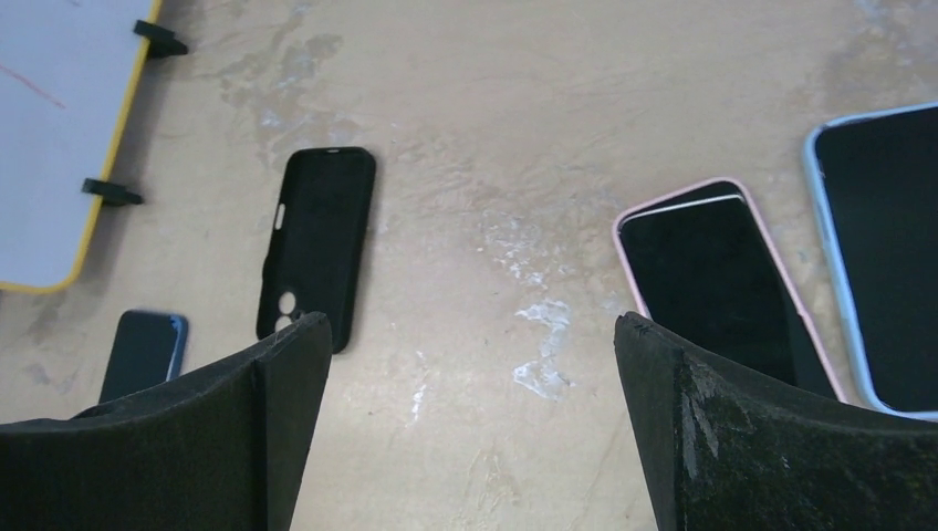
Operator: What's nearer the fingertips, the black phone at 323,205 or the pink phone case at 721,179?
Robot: pink phone case
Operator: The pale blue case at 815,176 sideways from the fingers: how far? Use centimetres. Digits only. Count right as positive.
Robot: 17.8
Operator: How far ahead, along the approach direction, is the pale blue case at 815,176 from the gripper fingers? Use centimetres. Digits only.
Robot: 11.3
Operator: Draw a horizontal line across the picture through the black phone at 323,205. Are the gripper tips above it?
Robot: no
